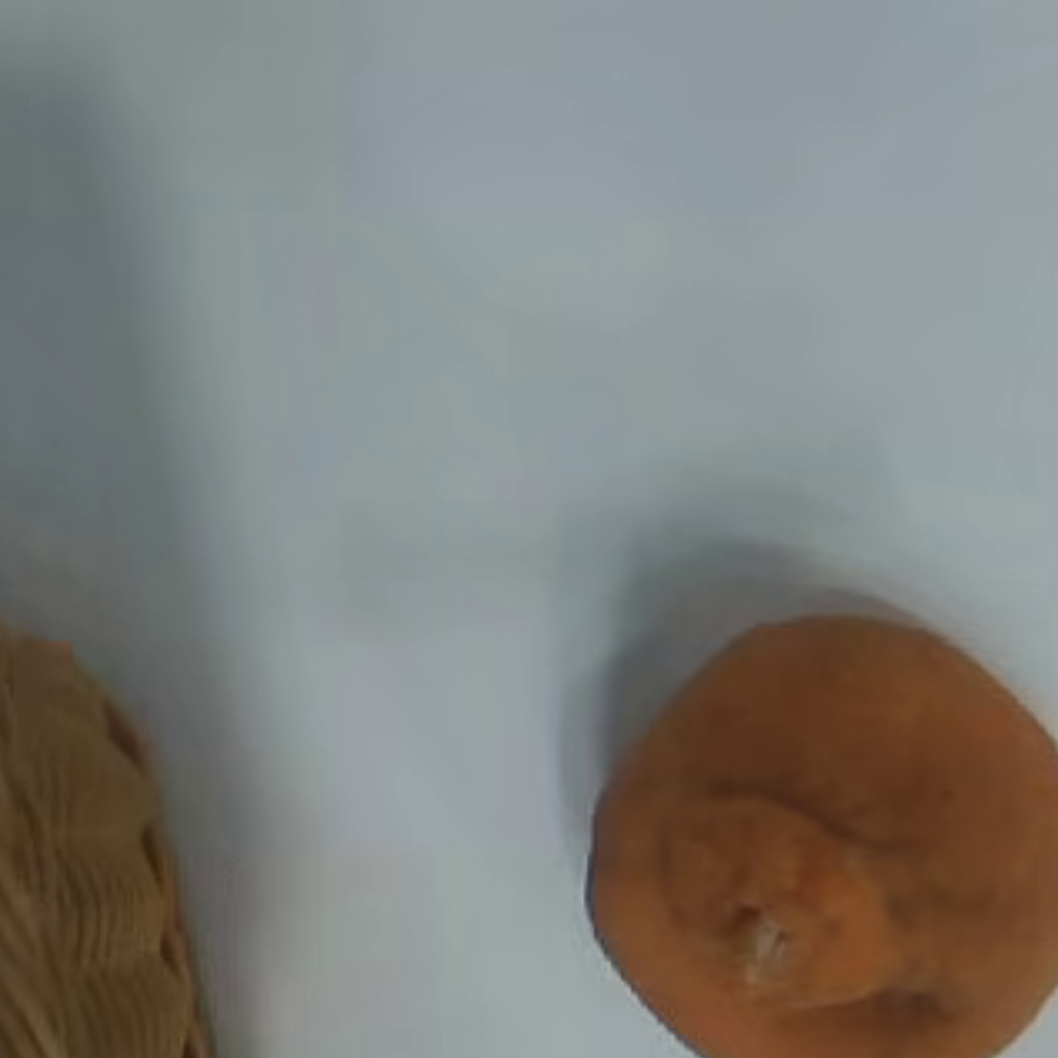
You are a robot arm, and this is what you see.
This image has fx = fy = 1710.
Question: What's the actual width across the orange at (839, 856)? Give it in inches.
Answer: 3.1 in.

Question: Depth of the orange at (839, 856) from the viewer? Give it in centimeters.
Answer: 25.8 cm.

